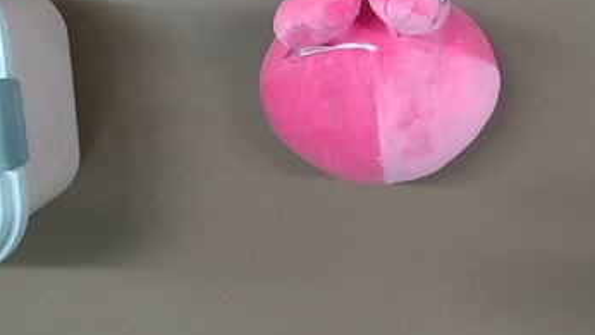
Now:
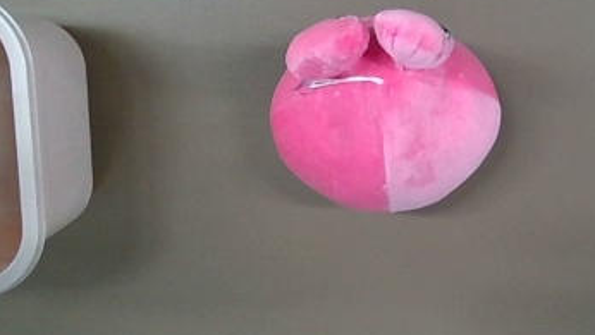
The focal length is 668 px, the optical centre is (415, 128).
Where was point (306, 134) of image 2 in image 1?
[297, 104]
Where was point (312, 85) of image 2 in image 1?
[301, 52]
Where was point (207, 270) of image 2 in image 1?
[200, 243]
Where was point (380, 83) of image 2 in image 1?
[373, 50]
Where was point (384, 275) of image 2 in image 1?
[381, 247]
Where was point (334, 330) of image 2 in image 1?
[330, 302]
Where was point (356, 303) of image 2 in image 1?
[353, 274]
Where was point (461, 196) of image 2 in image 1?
[459, 166]
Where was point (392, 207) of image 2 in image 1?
[388, 178]
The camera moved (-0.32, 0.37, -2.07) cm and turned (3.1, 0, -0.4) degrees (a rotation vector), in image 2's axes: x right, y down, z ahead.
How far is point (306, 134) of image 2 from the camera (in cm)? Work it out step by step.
In image 1: (297, 104)
Lens distortion: small
Without the rotation = (297, 104) rotated by (-3.1, 0, 0.4) degrees = (297, 139)
Disparity in x = 297 - 306 = -9 px, too small to triangulate
Depth ≈ 51.5 cm
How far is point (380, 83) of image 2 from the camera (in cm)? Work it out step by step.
In image 1: (373, 50)
Lens distortion: small
Without the rotation = (373, 50) rotated by (-3.1, 0, 0.4) degrees = (374, 86)
Disparity in x = 374 - 380 = -6 px, too small to triangulate
Depth ≈ 47.9 cm
